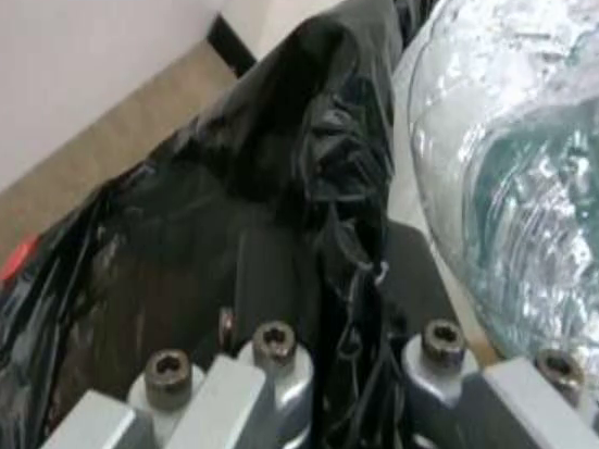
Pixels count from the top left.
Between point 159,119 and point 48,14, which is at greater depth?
Point 159,119

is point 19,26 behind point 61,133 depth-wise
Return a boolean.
False

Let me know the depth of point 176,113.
0.871 m

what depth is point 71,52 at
0.550 m

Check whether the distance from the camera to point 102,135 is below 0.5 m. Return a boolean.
False

